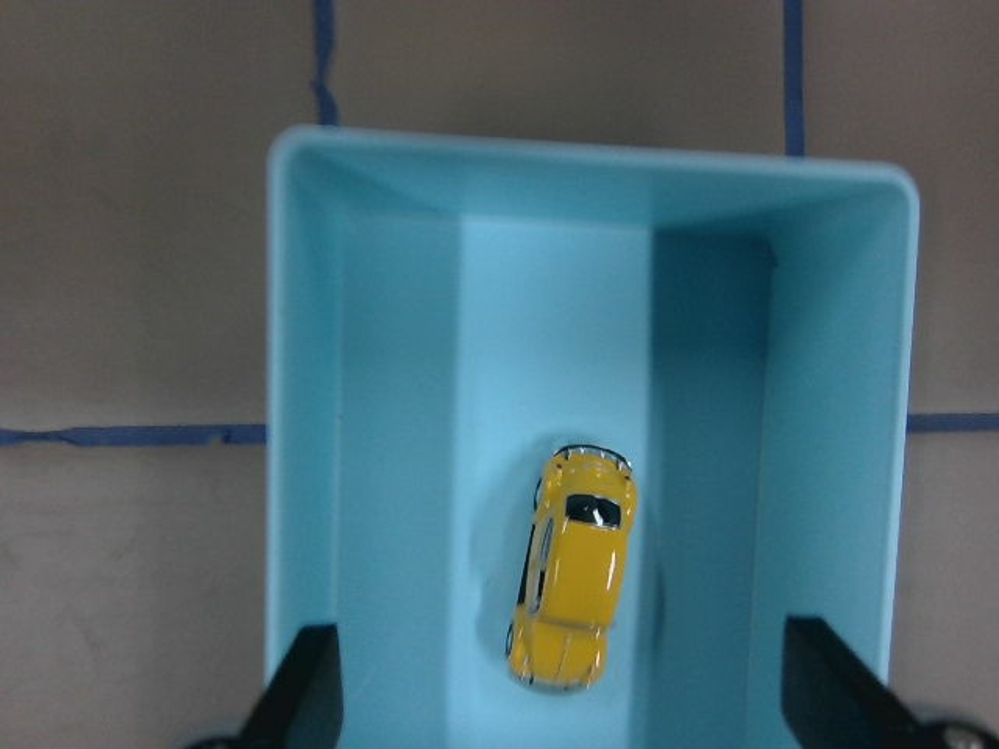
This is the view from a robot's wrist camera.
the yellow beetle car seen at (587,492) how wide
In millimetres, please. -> Best guess: 46 mm.
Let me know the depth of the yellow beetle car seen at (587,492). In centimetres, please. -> It's 33.8 cm away.
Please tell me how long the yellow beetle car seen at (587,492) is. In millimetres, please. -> I'd put the yellow beetle car seen at (587,492) at 115 mm.
